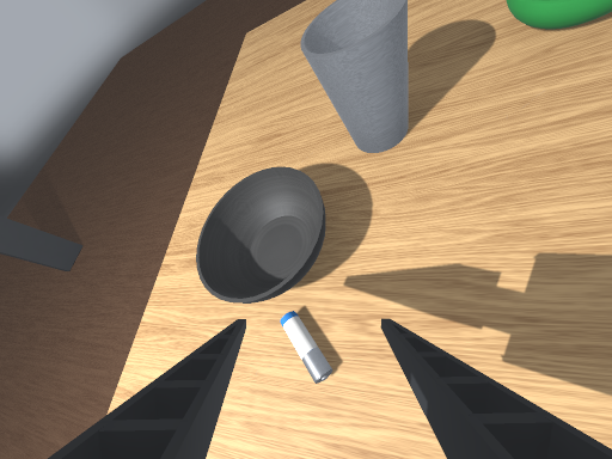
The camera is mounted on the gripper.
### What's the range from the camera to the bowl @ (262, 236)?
I'd say 25.6 centimetres.

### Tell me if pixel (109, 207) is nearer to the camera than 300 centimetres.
yes

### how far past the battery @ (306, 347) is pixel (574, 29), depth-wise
3.6 centimetres behind.

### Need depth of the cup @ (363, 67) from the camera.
Estimated at 16.8 centimetres.

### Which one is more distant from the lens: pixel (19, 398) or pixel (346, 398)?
I think pixel (19, 398).

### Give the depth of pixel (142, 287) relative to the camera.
It's about 136.8 centimetres away.

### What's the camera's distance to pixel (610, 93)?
18.0 centimetres.

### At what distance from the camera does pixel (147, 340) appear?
26.6 centimetres, roughly.

